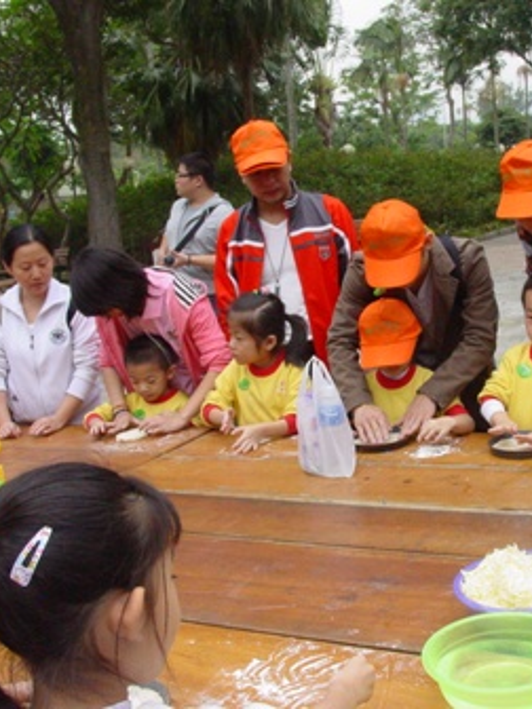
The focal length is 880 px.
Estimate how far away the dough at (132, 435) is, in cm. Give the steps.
Endpoints: (115, 440), (145, 431)
Actual size: about 11.8 cm
Apparent size = sqrt((145 - 115)^2 + (440 - 431)^2) = 31 px
Depth = focal length * actual size / apparent size = 880 * 11.8 / 31 = 335.0 cm
